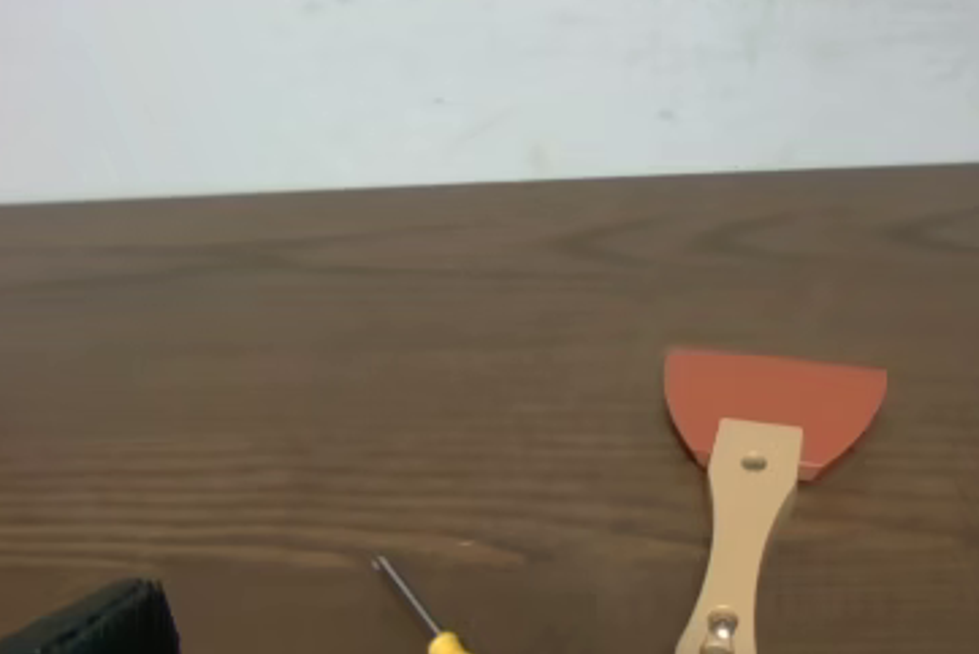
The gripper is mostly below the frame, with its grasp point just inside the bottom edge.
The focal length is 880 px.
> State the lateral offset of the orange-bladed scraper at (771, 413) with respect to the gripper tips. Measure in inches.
That's 2.6 in right.
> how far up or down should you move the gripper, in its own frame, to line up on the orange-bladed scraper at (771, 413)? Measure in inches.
It's 4.7 in down in the gripper's frame.
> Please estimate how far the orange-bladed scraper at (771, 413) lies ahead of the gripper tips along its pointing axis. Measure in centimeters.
Around 23.9 cm forward.
